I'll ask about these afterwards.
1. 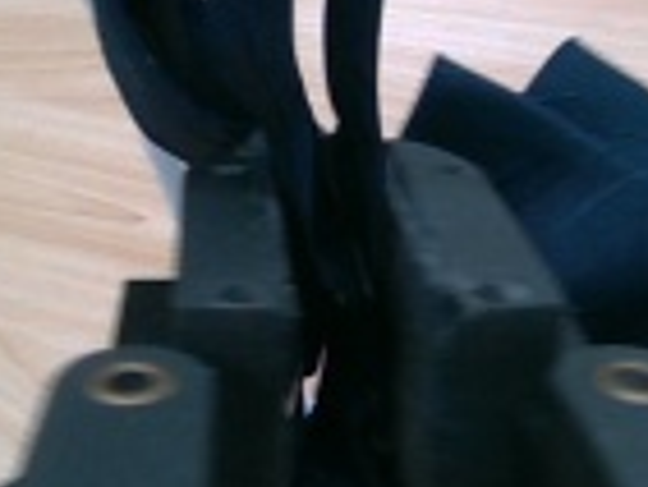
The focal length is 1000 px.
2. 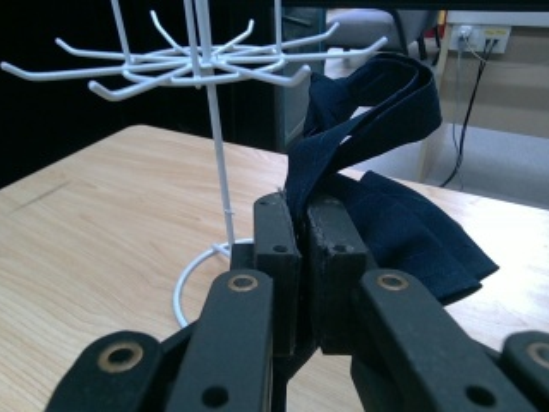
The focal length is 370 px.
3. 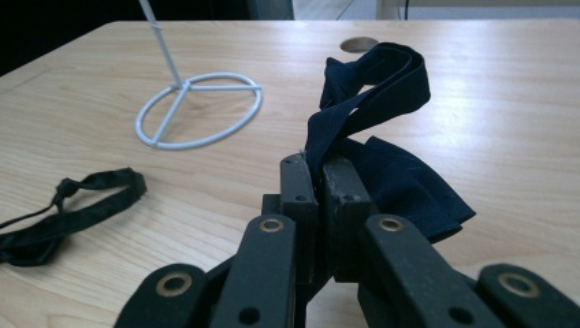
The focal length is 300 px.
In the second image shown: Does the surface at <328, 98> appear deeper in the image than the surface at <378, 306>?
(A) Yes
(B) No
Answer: (A) Yes
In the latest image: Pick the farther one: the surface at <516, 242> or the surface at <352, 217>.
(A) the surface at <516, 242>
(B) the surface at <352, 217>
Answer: (A) the surface at <516, 242>
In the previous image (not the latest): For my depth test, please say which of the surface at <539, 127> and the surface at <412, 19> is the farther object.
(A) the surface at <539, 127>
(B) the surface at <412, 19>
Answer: (B) the surface at <412, 19>
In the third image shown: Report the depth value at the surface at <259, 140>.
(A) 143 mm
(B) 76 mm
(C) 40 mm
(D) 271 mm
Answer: (D) 271 mm
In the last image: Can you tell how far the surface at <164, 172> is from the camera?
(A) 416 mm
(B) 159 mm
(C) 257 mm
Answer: (C) 257 mm
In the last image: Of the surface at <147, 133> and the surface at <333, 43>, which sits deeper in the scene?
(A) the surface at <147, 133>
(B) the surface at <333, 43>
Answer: (B) the surface at <333, 43>
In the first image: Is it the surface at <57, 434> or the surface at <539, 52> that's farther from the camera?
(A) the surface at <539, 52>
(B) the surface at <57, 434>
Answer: (A) the surface at <539, 52>
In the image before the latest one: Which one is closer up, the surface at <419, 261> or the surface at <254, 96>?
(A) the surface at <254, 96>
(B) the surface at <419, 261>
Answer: (B) the surface at <419, 261>
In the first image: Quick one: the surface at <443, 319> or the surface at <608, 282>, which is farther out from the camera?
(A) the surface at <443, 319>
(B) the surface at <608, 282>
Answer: (B) the surface at <608, 282>
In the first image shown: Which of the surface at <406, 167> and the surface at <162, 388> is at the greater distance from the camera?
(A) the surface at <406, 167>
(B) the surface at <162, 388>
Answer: (A) the surface at <406, 167>
